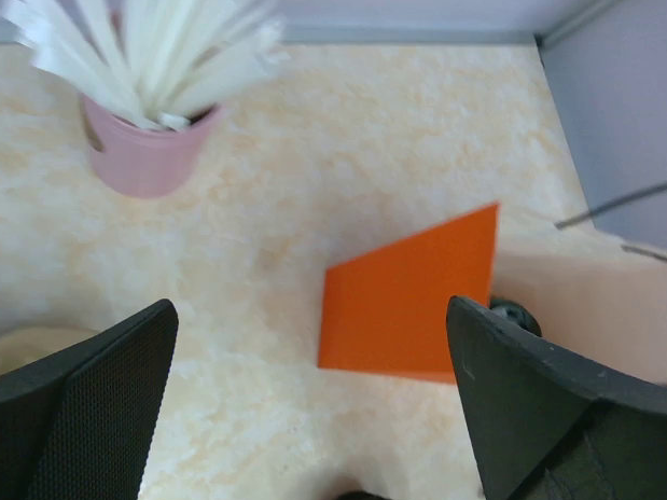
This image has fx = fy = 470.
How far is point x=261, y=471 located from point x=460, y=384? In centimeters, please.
approx. 38.9 cm
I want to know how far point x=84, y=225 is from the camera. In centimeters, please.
approx. 43.3 cm
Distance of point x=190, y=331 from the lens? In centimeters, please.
approx. 45.8 cm
